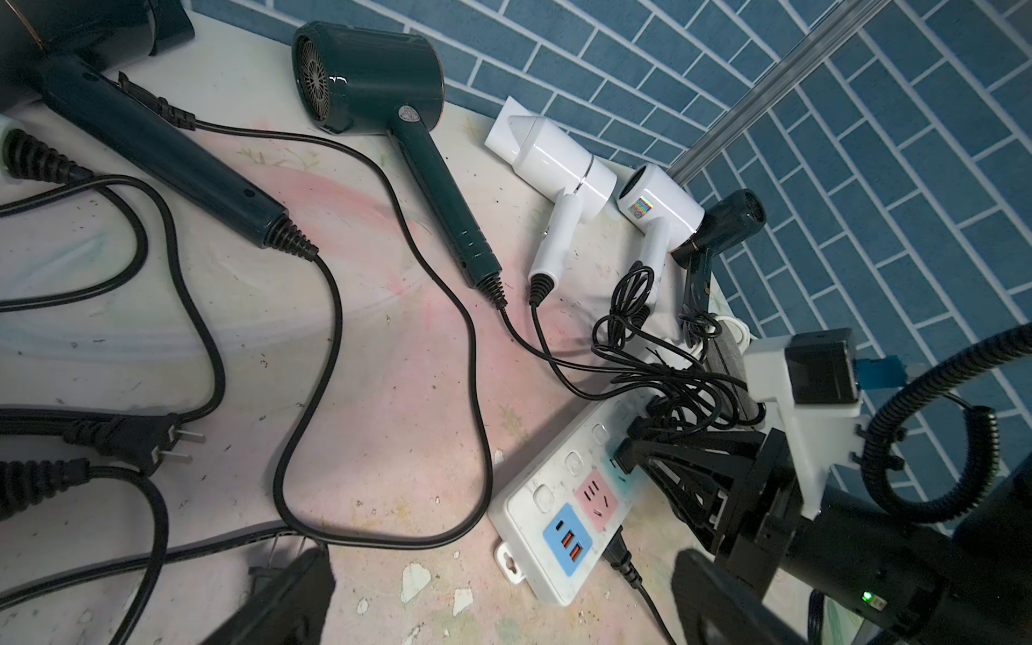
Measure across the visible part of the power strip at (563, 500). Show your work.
Actual span ≈ 19.2 cm
Edge pixels: (512, 582), (634, 390)
Span in pixels = √((634 − 512)² + (582 − 390)²) = 227 px
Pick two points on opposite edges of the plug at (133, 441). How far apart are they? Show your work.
Actual span ≈ 2.4 cm
Edge pixels: (132, 415), (134, 466)
Span in pixels = √((134 − 132)² + (466 − 415)²) = 51 px
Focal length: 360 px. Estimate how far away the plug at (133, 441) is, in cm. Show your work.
Distance from the camera = focal length × actual span ÷ span in pixels = 360 × 2.4 ÷ 51 = 16.9 cm
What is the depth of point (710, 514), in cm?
24.0
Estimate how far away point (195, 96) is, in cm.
27.1
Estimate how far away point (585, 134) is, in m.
0.571
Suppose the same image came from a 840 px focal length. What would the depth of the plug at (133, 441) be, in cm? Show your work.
Distance from the camera = focal length × actual span ÷ span in pixels = 840 × 2.4 ÷ 51 = 39.5 cm
